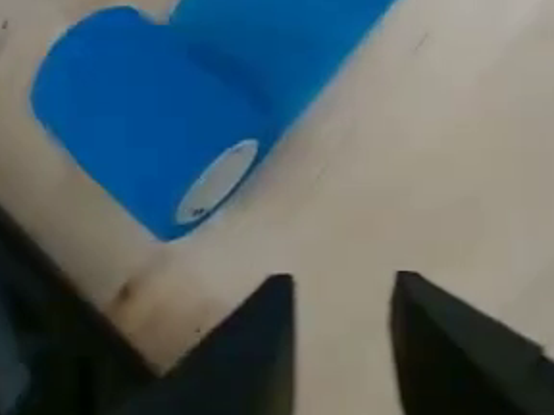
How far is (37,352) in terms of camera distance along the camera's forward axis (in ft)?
0.629

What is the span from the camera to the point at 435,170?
17.1cm

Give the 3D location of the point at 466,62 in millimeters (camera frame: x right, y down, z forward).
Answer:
(50, -39, 165)

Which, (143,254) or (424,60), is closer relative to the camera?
(424,60)

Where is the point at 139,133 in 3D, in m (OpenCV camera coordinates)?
(-0.035, -0.019, 0.159)

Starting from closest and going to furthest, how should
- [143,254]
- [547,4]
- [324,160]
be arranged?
1. [547,4]
2. [324,160]
3. [143,254]

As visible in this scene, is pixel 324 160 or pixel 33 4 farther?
pixel 33 4

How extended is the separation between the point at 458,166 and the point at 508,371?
0.354 ft

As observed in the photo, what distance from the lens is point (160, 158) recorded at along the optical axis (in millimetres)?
158

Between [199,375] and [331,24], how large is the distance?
0.132 m

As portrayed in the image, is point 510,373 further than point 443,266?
No

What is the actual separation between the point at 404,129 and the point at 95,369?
0.120m

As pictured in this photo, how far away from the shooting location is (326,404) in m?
0.191

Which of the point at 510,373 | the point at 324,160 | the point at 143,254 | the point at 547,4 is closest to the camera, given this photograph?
the point at 510,373

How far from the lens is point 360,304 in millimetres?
183

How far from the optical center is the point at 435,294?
9.3 centimetres

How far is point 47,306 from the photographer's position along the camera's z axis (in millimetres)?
200

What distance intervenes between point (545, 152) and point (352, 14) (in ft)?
0.210

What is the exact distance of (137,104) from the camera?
6.27 inches

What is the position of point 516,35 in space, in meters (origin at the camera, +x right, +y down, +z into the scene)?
(0.062, -0.044, 0.160)

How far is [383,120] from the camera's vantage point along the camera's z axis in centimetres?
17.4

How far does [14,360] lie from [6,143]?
0.079 m
